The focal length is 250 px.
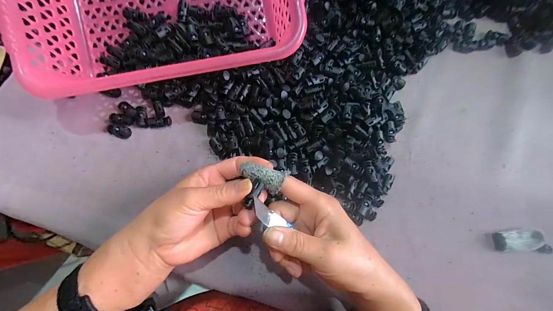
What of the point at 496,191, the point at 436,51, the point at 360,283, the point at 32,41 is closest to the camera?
the point at 360,283

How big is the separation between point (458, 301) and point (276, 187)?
268mm

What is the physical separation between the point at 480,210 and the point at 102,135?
49.2cm

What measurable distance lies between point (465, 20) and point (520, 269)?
345mm

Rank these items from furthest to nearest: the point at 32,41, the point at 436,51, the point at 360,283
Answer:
the point at 436,51 → the point at 32,41 → the point at 360,283

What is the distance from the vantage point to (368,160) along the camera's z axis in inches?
12.13

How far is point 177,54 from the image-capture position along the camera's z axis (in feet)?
1.047

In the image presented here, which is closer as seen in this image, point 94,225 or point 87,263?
point 87,263

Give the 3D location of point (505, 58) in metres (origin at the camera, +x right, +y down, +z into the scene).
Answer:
(0.333, -0.141, 0.365)

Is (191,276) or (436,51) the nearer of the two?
(191,276)

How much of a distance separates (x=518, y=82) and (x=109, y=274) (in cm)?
54.8

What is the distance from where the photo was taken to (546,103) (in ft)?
1.161

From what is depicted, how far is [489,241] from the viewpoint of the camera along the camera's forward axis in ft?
1.033

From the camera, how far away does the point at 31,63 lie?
0.271 meters

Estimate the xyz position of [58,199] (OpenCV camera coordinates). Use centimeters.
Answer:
(-25.7, 5.1, 29.6)

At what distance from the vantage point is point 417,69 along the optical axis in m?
0.358

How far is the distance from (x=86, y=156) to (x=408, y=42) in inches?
17.65

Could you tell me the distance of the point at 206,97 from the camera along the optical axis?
1.044 ft

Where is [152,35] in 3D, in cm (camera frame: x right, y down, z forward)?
(-15.6, -15.1, 31.7)

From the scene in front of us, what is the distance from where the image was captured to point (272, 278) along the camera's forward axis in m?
0.290

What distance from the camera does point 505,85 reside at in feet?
1.165

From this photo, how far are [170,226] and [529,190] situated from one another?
432mm

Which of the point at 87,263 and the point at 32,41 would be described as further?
the point at 32,41
